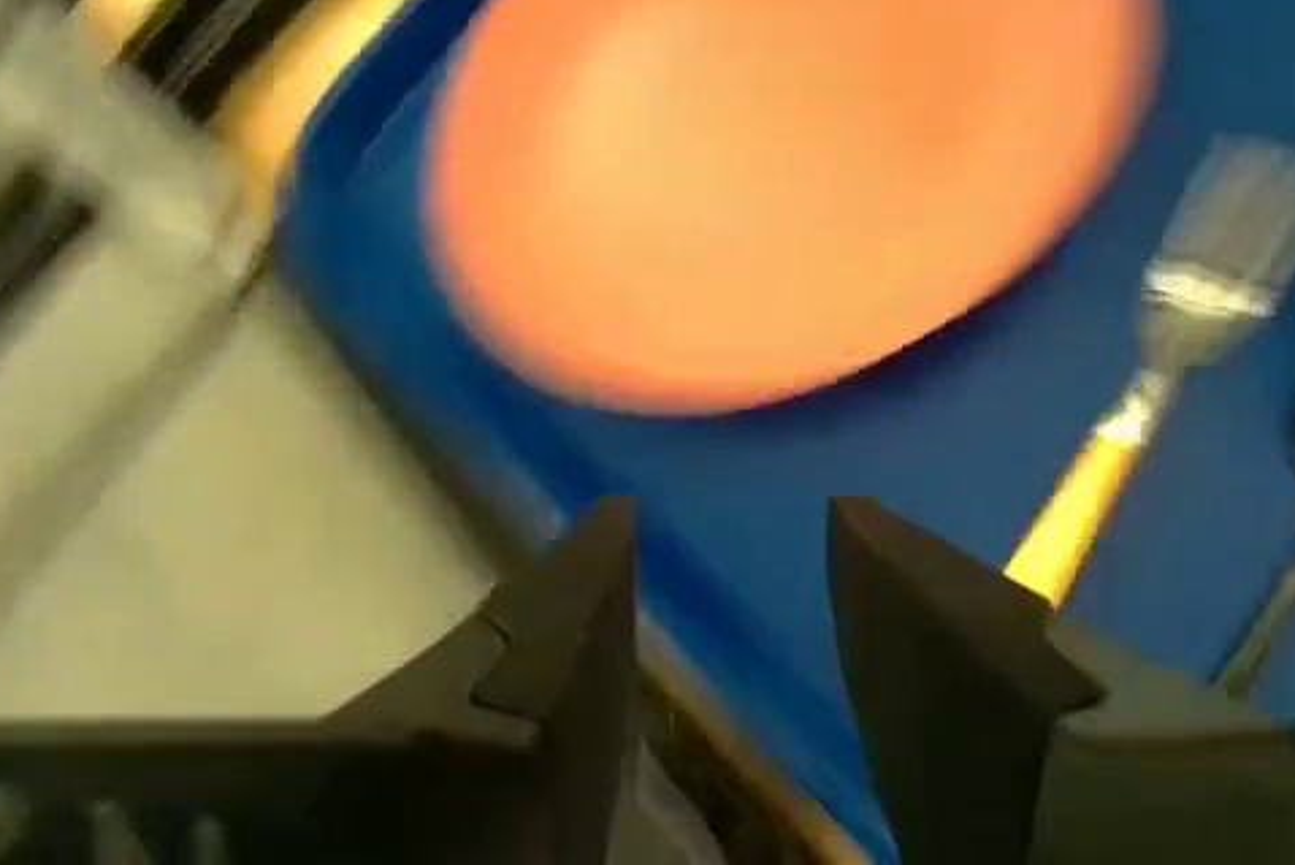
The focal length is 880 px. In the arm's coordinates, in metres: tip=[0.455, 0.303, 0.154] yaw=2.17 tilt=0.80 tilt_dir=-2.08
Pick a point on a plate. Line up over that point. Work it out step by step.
Plate: pixel (803, 134)
Spot straight below the gripper: (939, 611)
Gap right in the image ~ -0.031 m
Gap up in the image ~ 0.163 m
Image right, in the arm's axes = (cos(yaw), sin(yaw)) = (cos(2.17), sin(2.17)) = (-0.564, 0.826)
Image up, in the arm's axes = (-sin(yaw), cos(yaw)) = (-0.826, -0.564)
Move = gap right * image right + gap up * image up = -0.031 * (-0.564, 0.826) + 0.163 * (-0.826, -0.564) = (-0.117, -0.118) m
Target = tip + move = (0.455, 0.303) + (-0.117, -0.118) = (0.338, 0.185) m
Length of the move = sqrt((-0.117)**2 + (-0.118)**2) = 0.166 m
Lined up to begin with (within 0.02 m)? 0.166 >= 0.02, so no
